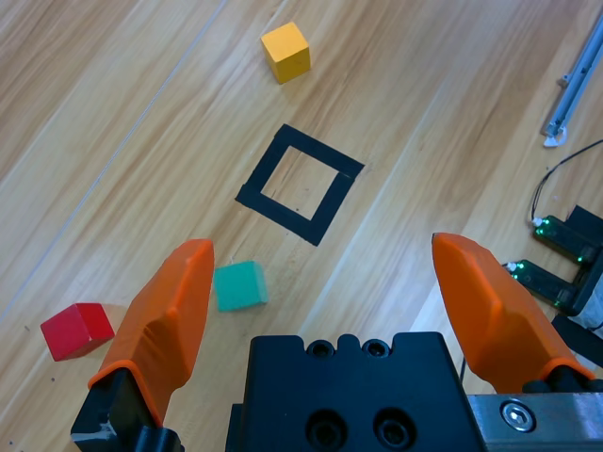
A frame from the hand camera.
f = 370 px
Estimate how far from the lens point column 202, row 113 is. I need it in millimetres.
approx. 427 mm
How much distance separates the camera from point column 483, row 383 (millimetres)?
approx. 331 mm
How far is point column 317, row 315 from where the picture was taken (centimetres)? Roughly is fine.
approx. 37 cm
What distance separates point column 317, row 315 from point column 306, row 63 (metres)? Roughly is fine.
approx. 0.28 m
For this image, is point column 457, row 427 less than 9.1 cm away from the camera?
yes
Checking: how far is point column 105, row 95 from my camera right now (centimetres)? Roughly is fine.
approx. 44 cm
